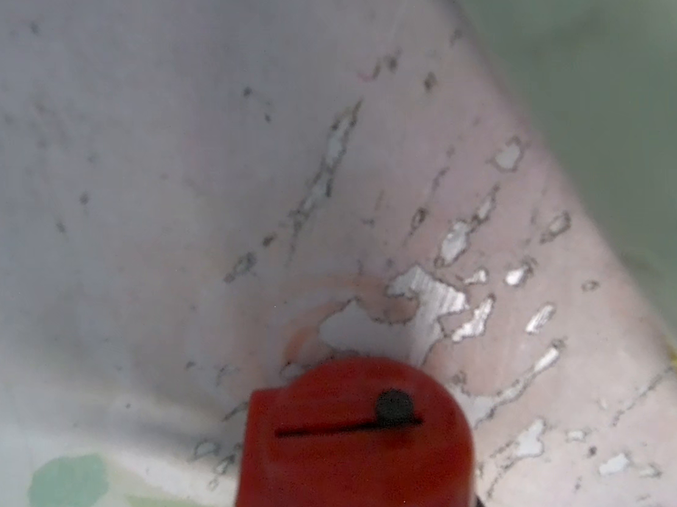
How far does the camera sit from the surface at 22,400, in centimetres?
8.9
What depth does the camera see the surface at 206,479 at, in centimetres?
10.0
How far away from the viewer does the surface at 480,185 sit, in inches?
2.6
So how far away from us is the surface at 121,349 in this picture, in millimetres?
82
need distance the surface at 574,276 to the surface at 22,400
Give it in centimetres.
11.2
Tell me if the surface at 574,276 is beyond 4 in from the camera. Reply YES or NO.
NO
